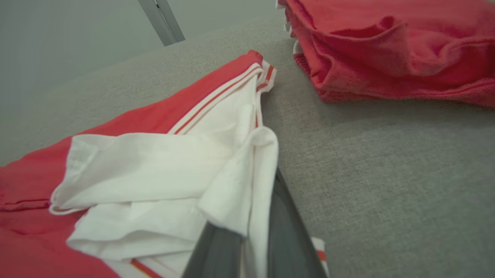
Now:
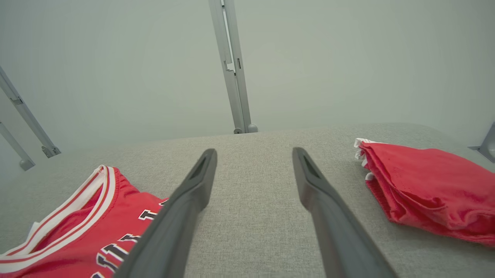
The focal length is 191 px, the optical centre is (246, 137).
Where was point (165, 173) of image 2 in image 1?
[40, 120]
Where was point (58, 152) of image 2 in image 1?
out of view
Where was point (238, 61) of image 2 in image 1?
out of view
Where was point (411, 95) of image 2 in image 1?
out of view
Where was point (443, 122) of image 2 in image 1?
out of view
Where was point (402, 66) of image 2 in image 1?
out of view
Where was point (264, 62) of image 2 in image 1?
out of view
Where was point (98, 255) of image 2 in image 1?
out of view
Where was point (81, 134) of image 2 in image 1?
out of view
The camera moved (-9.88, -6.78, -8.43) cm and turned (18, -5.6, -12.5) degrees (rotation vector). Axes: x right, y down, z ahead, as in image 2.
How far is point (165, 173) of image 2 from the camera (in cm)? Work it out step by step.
Match in image 1: (40, 120)
Lens distortion: too large to triangulate
Depth ≈ 36.3 cm
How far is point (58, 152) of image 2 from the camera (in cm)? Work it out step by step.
Match in image 1: out of view, so can't triangulate
Depth ≈ 98.2 cm
